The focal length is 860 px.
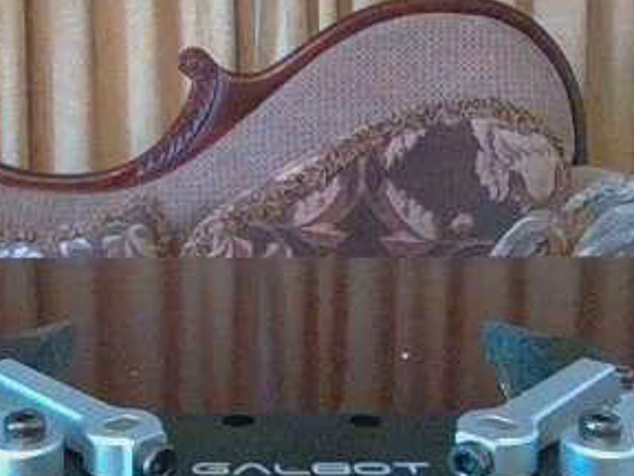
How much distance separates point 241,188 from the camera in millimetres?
1740

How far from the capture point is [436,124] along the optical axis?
5.117 ft

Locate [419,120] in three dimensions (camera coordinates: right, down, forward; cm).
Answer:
(18.2, -21.4, 156.3)

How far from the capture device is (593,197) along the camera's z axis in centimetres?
154.9

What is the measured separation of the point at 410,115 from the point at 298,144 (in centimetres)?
26.5

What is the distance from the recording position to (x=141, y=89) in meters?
2.291

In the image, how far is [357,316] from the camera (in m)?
0.519

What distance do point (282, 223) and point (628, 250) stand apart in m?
0.668

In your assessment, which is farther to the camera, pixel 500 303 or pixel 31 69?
pixel 31 69

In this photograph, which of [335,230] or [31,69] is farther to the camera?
[31,69]

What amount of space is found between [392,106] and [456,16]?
0.248 metres

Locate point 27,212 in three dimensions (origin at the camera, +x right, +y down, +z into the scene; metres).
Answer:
(-0.591, -0.051, 1.721)

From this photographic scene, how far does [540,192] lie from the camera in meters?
1.550

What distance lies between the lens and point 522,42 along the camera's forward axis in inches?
70.13

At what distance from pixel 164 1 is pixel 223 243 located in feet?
3.199

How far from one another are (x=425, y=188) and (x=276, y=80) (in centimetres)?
44.2

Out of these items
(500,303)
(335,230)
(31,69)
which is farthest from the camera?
(31,69)

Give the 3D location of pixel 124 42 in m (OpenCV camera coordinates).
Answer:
(-0.522, -0.527, 2.264)

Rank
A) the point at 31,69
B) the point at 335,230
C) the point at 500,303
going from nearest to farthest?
1. the point at 500,303
2. the point at 335,230
3. the point at 31,69

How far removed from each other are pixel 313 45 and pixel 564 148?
0.543 m

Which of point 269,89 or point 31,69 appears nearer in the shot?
point 269,89

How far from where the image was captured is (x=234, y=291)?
22.24 inches

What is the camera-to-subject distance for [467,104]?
5.165ft
